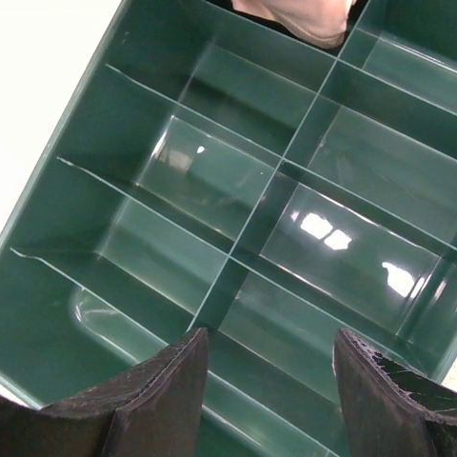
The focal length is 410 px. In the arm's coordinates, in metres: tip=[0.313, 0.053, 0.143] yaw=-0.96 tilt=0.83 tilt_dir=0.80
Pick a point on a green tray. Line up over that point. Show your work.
Green tray: at (287, 190)
Where the gripper would land: (303, 306)
Offset right in the image ≈ -0.011 m
Offset up in the image ≈ 0.073 m
Image right, in the arm's axes = (cos(yaw), sin(yaw)) = (cos(-0.96), sin(-0.96)) = (0.574, -0.819)
Image up, in the arm's axes = (-sin(yaw), cos(yaw)) = (0.819, 0.574)
Move = offset right · image right + offset up · image up = -0.011 · (0.574, -0.819) + 0.073 · (0.819, 0.574) = (0.053, 0.051) m
Goal = tip + move = (0.313, 0.053) + (0.053, 0.051) = (0.366, 0.104) m
Length of the move = √(0.053² + 0.051²) = 0.074 m
Already lined up (within 0.02 m)? 0.074 ≥ 0.02, so no
